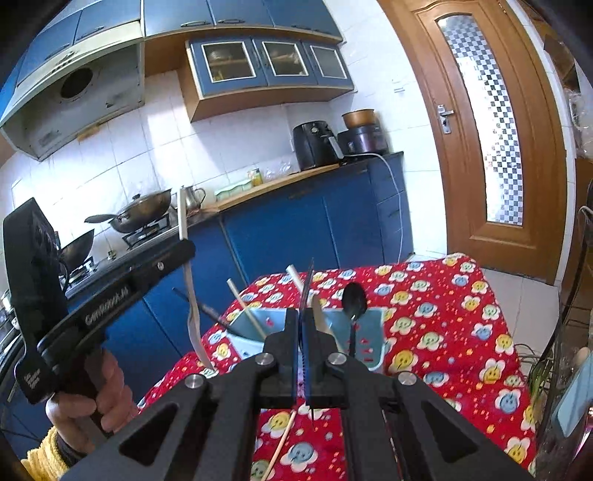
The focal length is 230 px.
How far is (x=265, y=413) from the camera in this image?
0.828 feet

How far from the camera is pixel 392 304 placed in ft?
1.247

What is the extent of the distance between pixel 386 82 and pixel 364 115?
0.318 metres

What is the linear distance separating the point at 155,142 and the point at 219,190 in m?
0.491

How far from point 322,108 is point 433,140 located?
88.9 cm

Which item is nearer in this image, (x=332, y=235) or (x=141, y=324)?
(x=141, y=324)

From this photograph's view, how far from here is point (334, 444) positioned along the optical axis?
0.189 meters

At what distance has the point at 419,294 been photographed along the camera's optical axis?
376mm

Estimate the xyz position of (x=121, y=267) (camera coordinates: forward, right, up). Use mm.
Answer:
(591, -583, -34)

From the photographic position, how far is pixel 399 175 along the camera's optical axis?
4.422ft

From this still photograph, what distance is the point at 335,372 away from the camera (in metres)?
0.073

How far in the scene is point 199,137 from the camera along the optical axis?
109.3 cm

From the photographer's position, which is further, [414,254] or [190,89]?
[414,254]

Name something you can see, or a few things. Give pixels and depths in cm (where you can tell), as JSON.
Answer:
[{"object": "wooden door", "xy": [492, 141]}, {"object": "fork", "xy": [193, 303], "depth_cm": 17.9}, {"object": "pale blue utensil holder", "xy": [370, 333], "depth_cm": 25.5}, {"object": "loose chopstick", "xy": [282, 440], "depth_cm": 20.8}, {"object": "thin dark utensil", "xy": [308, 281]}, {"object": "counter", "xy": [288, 177]}]

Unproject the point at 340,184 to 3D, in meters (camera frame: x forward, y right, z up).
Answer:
(1.068, 0.215, 0.357)

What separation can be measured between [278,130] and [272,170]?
1.373 ft

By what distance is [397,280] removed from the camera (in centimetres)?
43.7

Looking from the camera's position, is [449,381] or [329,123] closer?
[449,381]
